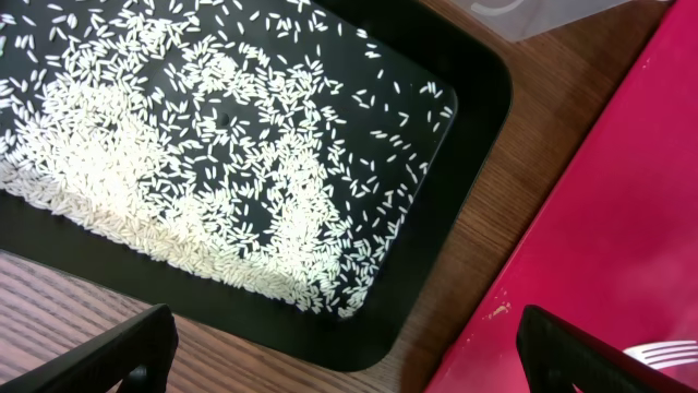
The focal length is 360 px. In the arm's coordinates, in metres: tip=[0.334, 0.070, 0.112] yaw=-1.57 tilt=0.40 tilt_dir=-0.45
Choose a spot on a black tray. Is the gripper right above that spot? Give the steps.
Black tray: at (345, 344)
Going straight down, the gripper lands at: (311, 234)
Error right in the picture: about 0.018 m
Error up in the picture: about -0.063 m
Picture right, in the arm's axes = (cos(yaw), sin(yaw)) = (cos(-1.57), sin(-1.57)) = (0.001, -1.000)
Picture up, in the arm's axes = (-sin(yaw), cos(yaw)) = (1.000, 0.001)
Move = error right * picture right + error up * picture up = 0.018 * (0.001, -1.000) + (-0.063) * (1.000, 0.001) = (-0.063, -0.018) m
Goal = tip + move = (0.334, 0.070) + (-0.063, -0.018) = (0.271, 0.052) m
Distance to move = sqrt((-0.063)^2 + (-0.018)^2) = 0.066 m
Lined up (within 0.02 m)? 0.066 >= 0.02, so no
